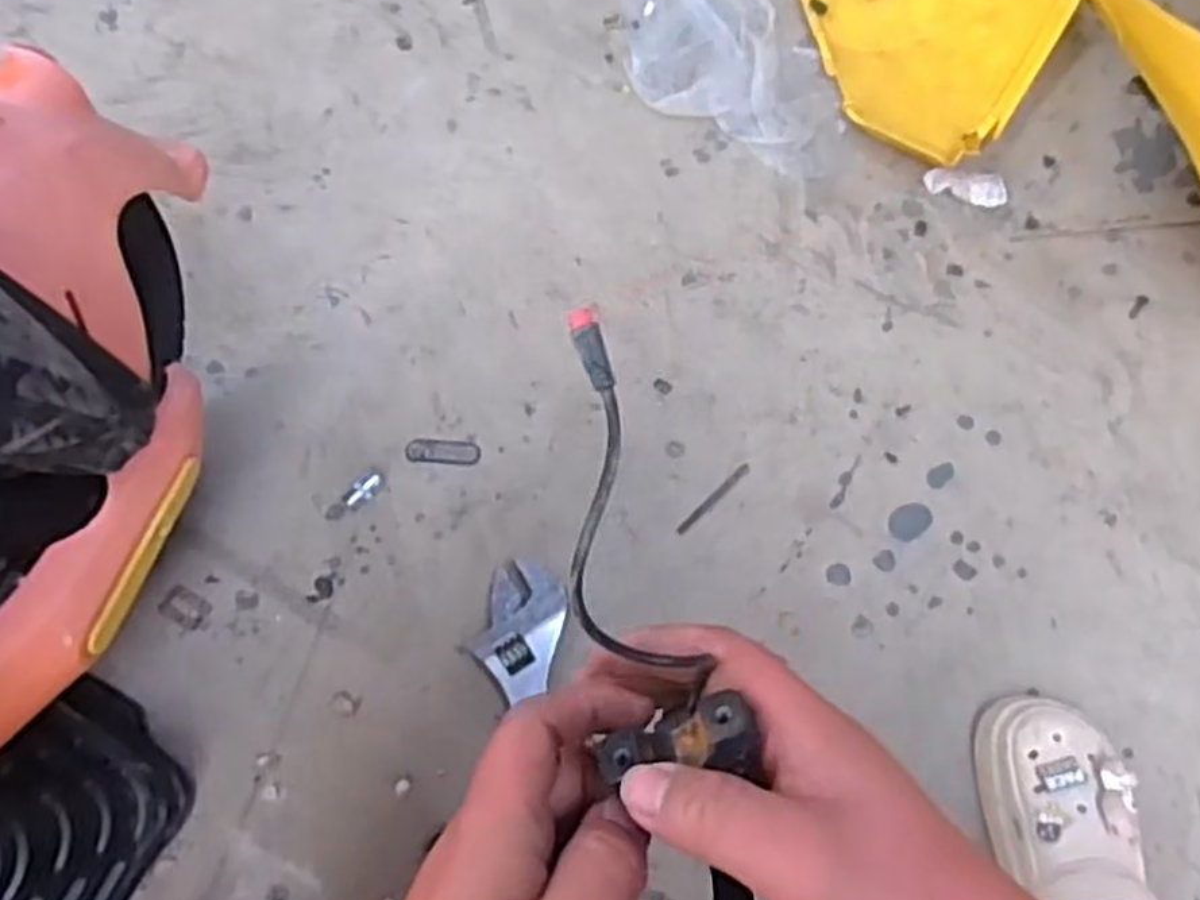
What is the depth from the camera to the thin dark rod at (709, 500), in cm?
91.4
